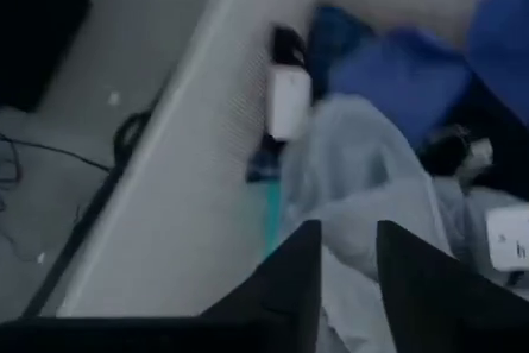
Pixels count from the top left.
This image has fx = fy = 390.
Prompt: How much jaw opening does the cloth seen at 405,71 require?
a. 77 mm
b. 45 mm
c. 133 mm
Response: a.

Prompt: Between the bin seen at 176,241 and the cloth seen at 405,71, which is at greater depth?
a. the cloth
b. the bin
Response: b.

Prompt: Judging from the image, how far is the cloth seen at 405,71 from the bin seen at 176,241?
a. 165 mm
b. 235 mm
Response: b.

